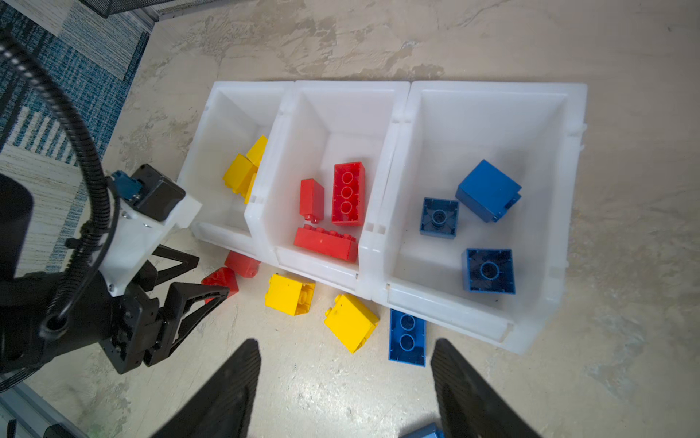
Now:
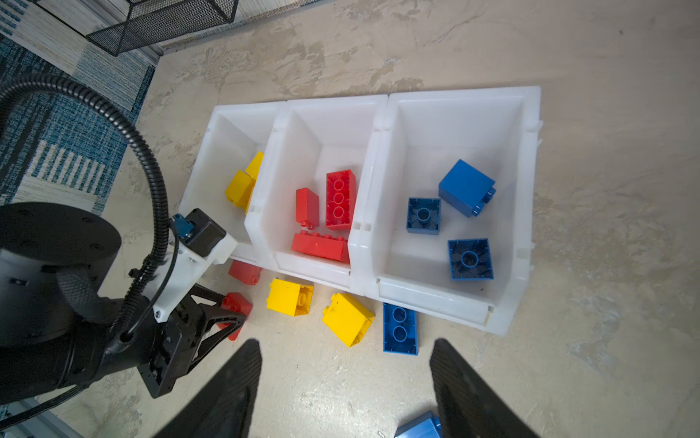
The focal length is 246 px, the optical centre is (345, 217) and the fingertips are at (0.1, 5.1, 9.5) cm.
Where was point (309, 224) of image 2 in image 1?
[313, 218]
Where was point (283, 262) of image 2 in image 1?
[284, 258]
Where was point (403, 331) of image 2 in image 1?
[411, 340]
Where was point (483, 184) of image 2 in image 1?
[508, 189]
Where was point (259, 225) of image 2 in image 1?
[260, 217]
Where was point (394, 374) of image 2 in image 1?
[397, 382]
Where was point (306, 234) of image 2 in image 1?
[310, 228]
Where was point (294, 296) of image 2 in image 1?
[294, 295]
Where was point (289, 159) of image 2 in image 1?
[295, 146]
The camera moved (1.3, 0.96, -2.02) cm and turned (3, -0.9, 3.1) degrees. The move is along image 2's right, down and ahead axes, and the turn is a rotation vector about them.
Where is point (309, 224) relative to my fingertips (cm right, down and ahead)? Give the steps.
In image 1: (313, 218)
Lens distortion: small
Corrected for the turn = (313, 218) rotated by (-3, 0.9, -3.1) degrees = (317, 233)
Disparity in y = 233 - 224 = 9 px, too small to triangulate
Depth by eye: about 29.9 cm
Right of the camera = (x - centre x) * depth / focal length = (309 - 345) * 29.9 / 246 = -4.4 cm
Down from the camera = (y - centre y) * depth / focal length = (224 - 217) * 29.9 / 246 = 0.9 cm
From the fingertips = (right, down, depth) - fingertips = (-4.4, 0.9, 29.9) - (0.1, 5.1, 9.5) = (-4.5, -4.2, 20.4) cm
Would closing now pinch that exact spot? no
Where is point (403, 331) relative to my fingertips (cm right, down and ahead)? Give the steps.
In image 1: (411, 340)
Lens distortion: small
Corrected for the turn = (411, 340) rotated by (-3, 0.9, -3.1) degrees = (424, 353)
Disparity in y = 353 - 331 = 22 px
Pixels from centre = 353 - 217 = 136 px
Depth = (focal length * move down - pixels from centre * move ahead) / disparity = (246 * 0.96 - 136 * (-2.02)) / 22 = (236.16 - (-274.72)) / 22 = 510.88 / 22 = 23.2 cm
Right of the camera: about 5.5 cm
Down from the camera: about 10.1 cm
From the fingertips = (right, down, depth) - fingertips = (5.5, 10.1, 23.2) - (0.1, 5.1, 9.5) = (5.4, 5.0, 13.7) cm
Would closing now pinch that exact spot? no
